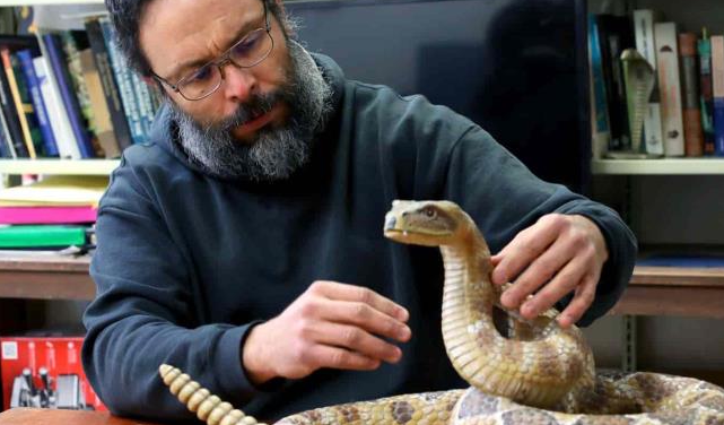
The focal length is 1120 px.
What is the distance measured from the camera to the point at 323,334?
44.9 inches

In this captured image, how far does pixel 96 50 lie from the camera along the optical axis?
3.11m

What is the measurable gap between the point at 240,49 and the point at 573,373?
2.51 ft

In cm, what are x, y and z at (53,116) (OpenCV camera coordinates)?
(-89, -28, 324)

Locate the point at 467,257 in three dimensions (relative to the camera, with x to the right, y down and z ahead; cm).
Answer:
(10, 4, 109)

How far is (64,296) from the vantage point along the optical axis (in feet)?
9.76

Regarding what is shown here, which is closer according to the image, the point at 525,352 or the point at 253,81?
the point at 525,352

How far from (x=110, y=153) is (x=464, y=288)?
2246 mm

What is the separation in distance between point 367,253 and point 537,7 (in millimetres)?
1176

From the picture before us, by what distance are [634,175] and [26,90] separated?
176cm

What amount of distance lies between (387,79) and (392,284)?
125 cm

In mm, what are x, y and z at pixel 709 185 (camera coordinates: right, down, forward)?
(960, -73, 3058)

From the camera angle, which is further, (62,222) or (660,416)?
(62,222)

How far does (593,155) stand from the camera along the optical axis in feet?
8.94

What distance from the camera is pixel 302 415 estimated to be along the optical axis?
1.19 m

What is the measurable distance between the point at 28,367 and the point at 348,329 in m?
2.41

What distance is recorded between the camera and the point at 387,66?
9.40 ft

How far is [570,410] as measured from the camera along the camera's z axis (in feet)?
3.58

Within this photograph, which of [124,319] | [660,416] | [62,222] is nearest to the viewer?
[660,416]

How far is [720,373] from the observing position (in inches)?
119

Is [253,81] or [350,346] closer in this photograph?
[350,346]

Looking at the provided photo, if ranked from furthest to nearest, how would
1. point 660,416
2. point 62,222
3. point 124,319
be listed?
point 62,222, point 124,319, point 660,416

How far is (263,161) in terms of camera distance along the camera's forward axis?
1663 mm
